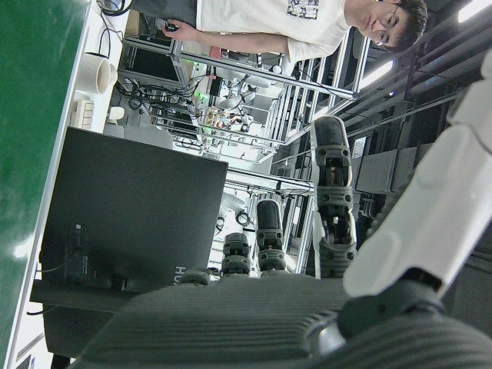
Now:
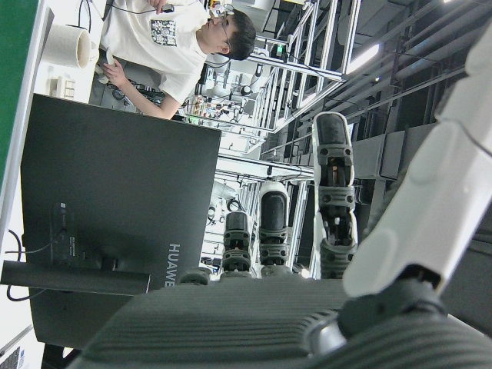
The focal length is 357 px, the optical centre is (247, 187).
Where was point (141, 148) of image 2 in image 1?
[152, 176]
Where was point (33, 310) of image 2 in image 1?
[45, 323]
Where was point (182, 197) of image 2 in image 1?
[189, 222]
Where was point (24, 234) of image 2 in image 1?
[41, 252]
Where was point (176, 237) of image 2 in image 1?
[182, 259]
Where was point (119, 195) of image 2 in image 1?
[130, 219]
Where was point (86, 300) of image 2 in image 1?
[95, 315]
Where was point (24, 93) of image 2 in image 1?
[52, 157]
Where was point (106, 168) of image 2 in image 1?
[119, 194]
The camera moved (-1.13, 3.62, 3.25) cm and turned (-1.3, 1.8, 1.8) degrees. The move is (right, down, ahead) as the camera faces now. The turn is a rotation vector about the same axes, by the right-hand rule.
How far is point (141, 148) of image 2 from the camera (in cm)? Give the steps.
In image 1: (152, 176)
Lens distortion: small
Corrected for the turn = (152, 176) rotated by (1.3, -1.8, -1.8) degrees = (139, 171)
Shift in y = 171 - 148 = 23 px
Pixels from centre = 171 - 187 = -16 px
Depth = (focal length * move down - pixels from centre * move ahead) / shift = (357 * 3.62 - (-16) * 3.25) / 23 = (1292.34 - (-52)) / 23 = 1344.34 / 23 = 58.4 cm
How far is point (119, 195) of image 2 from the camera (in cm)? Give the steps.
In image 1: (130, 219)
Lens distortion: small
Corrected for the turn = (130, 219) rotated by (1.3, -1.8, -1.8) degrees = (119, 215)
Shift in y = 215 - 195 = 20 px
Pixels from centre = 215 - 187 = 28 px
Depth = (focal length * move down - pixels from centre * move ahead) / shift = (357 * 3.62 - 28 * 3.25) / 20 = (1292.34 - 91) / 20 = 1201.34 / 20 = 60.1 cm
